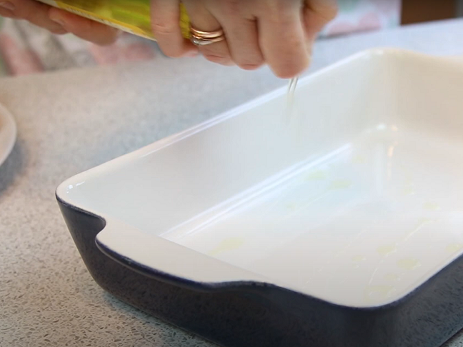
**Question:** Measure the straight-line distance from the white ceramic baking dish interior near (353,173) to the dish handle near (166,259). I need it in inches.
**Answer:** Around 9 inches

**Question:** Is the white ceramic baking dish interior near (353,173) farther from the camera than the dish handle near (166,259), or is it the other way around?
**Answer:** The white ceramic baking dish interior

